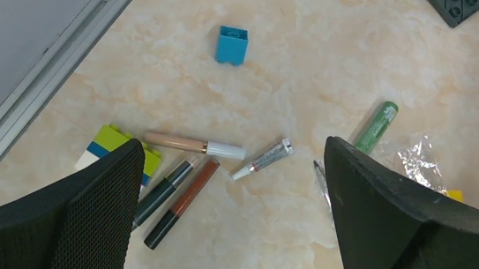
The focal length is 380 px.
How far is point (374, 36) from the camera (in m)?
0.460
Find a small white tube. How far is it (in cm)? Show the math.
Location: (280, 150)
Edge pixels: (234, 173), (290, 144)
Span in pixels = sqrt((290 - 234)^2 + (173 - 144)^2) = 63 px
Actual span: about 6.7 cm
Depth = focal length * actual span / span in pixels = 380 * 6.7 / 63 = 40.4 cm
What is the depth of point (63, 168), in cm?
37.6
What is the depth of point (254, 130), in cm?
41.0
